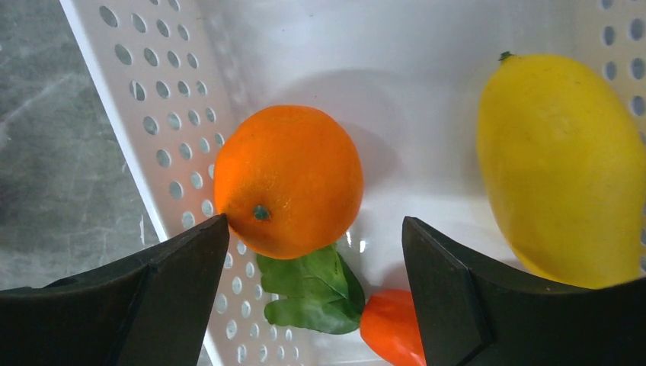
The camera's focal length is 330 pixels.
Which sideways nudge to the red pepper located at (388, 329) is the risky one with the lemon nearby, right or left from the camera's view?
Right
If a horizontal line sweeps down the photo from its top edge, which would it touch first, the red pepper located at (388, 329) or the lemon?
The lemon
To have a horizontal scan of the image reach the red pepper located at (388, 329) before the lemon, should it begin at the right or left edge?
Left
